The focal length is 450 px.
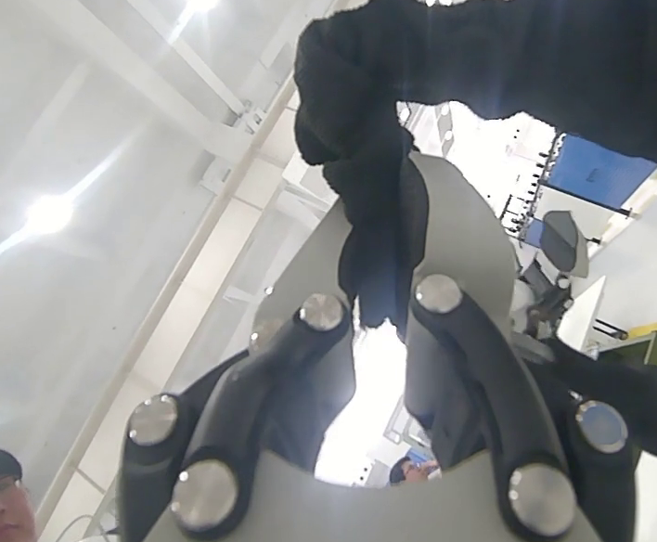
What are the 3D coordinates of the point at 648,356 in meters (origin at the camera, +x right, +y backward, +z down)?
(0.520, -0.688, 0.146)

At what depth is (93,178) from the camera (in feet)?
14.544

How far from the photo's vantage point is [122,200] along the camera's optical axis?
4.802m

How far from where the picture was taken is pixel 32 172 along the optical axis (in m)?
3.989

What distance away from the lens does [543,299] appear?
35.9cm

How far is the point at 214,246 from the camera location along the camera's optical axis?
5.402 m

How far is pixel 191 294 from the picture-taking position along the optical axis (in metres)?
5.385

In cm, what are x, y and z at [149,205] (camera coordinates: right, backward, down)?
(-197.0, -509.2, -72.6)

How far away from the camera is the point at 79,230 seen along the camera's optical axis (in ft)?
15.060

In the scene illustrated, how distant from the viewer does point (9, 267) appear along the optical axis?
4.253 meters

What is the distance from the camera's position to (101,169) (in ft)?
14.612
